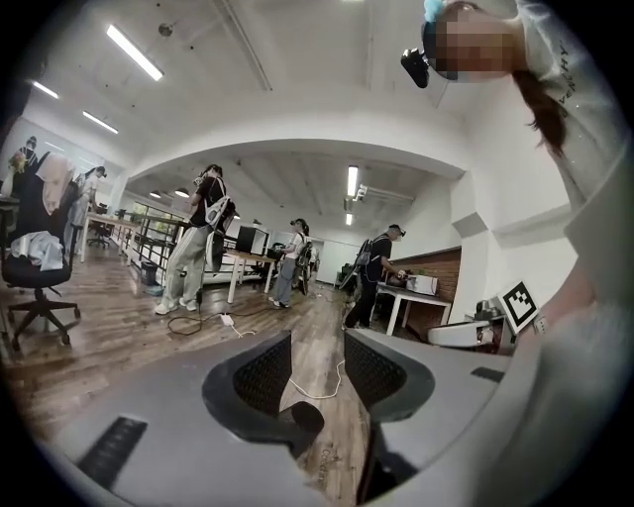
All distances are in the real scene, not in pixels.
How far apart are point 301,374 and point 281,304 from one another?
1.652m

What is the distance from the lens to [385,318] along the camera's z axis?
3.097 m

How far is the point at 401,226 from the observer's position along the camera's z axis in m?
3.859

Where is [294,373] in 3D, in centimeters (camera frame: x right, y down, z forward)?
(-18.6, 92.7, 97.6)

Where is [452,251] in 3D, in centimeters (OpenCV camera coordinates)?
(190.8, -6.1, 171.4)

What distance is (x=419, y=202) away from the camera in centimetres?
288.0

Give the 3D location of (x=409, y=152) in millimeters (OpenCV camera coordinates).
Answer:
(952, -1074, 1239)

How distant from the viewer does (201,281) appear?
1515 mm

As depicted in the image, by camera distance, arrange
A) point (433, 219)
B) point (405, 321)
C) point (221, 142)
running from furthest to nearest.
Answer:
point (405, 321) > point (433, 219) > point (221, 142)

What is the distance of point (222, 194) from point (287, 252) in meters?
1.399

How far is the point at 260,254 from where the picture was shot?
289.7cm

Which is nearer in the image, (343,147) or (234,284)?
(343,147)

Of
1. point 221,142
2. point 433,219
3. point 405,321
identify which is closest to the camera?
point 221,142

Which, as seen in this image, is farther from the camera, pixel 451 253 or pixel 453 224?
pixel 451 253

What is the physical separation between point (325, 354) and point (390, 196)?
3.586 meters

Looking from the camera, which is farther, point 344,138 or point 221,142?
point 221,142

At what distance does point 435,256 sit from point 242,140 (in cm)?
344.7

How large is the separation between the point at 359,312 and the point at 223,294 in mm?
2271

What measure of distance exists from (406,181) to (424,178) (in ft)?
1.433

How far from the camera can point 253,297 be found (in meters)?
2.646

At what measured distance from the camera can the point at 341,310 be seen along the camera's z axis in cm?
321.3

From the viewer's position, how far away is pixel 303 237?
2667 mm

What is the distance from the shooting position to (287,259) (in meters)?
2.558
